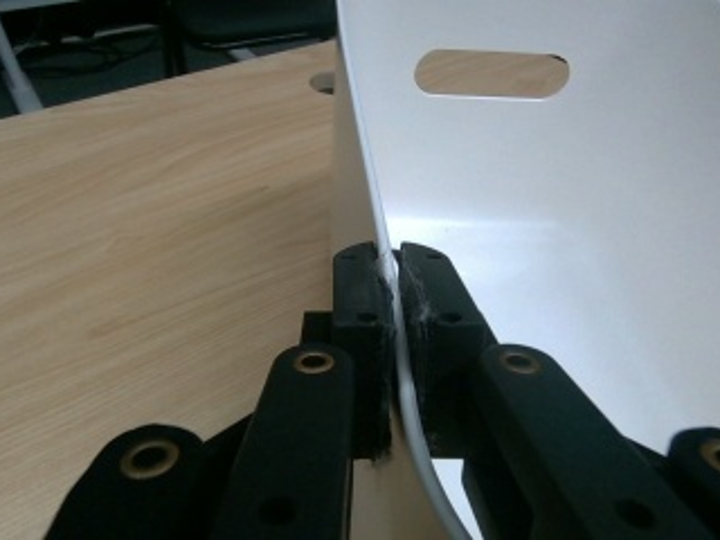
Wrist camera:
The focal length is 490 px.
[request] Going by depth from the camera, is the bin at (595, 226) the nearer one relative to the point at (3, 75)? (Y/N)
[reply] Y.
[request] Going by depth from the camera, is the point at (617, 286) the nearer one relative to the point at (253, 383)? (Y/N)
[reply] N.
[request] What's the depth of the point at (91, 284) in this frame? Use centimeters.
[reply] Approx. 26.8 cm.
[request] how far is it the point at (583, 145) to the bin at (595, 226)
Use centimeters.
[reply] Approx. 4.8 cm.
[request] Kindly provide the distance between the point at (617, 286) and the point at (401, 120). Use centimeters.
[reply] Approx. 15.2 cm.
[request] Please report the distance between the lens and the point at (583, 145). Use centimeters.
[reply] Approx. 28.2 cm.
